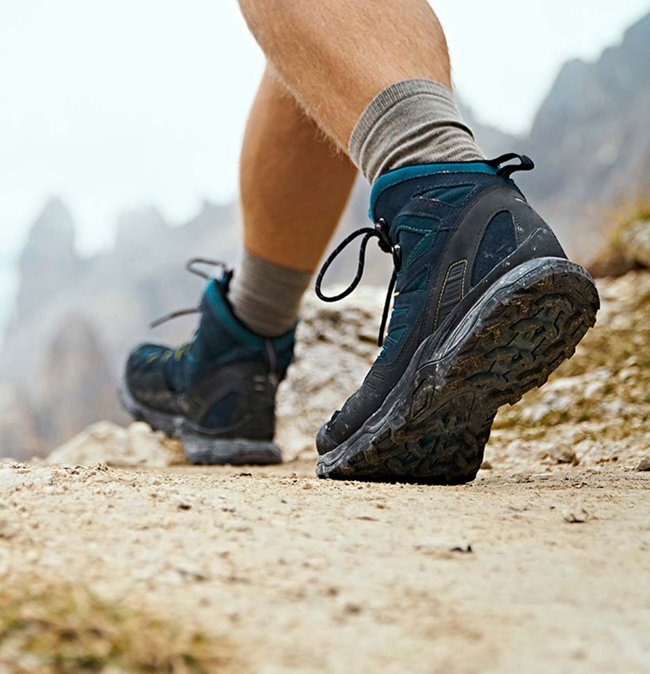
Does a 60 mm opening suffice to grasp the gray wool sock at x=410, y=129 across its width? -> No.
How wide is the heel pull loop at x=512, y=167 where the fingers would close on it? -> 17 mm.
From the camera's point of view, which is nearer: the limestone rock at x=118, y=447 or the rubber outsole at x=470, y=378? -> The rubber outsole.
depth from camera for the gray wool sock at x=410, y=129 -> 870 mm.
